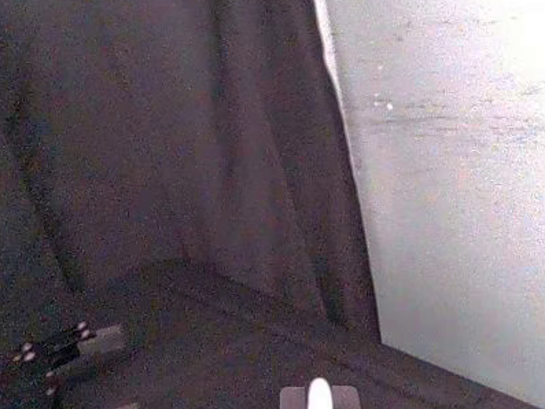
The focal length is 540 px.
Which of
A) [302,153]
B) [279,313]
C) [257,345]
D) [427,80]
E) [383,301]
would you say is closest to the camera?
[257,345]

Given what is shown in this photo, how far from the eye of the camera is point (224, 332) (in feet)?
2.108

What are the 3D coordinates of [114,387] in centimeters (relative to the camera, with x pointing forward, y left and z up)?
(58.5, 17.0, -19.8)

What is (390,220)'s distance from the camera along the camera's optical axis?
904 millimetres

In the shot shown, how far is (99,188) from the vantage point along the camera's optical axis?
33.15 inches

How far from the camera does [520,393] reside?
81.5 cm

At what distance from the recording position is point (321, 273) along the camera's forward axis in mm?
966

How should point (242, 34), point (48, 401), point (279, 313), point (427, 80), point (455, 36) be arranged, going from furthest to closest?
point (242, 34) → point (427, 80) → point (455, 36) → point (279, 313) → point (48, 401)

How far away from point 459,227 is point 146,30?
551 millimetres

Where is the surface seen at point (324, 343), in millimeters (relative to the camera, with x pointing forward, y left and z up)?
(572, -55, -147)

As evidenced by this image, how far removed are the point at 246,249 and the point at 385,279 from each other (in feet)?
0.832

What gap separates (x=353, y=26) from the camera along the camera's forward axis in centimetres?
82.7

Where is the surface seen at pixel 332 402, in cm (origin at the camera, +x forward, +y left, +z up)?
(14.8, -1.7, -5.4)

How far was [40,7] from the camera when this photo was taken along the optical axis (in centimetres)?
74.2

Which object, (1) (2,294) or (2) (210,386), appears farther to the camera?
(1) (2,294)

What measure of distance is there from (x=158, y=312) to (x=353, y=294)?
377mm

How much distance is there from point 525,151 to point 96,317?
24.13 inches

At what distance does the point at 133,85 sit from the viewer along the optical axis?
82.3 centimetres

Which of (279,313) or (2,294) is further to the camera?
(2,294)

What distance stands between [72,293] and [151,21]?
435 millimetres

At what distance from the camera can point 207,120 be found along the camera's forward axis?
871mm

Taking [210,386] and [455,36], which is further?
[455,36]

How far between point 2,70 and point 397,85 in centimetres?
55.8
